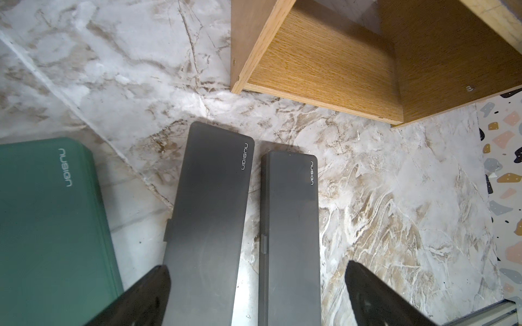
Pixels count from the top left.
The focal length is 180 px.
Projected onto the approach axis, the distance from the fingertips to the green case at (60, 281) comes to 1.9cm.
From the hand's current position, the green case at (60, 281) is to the left.
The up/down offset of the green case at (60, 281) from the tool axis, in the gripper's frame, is 3.4cm down.
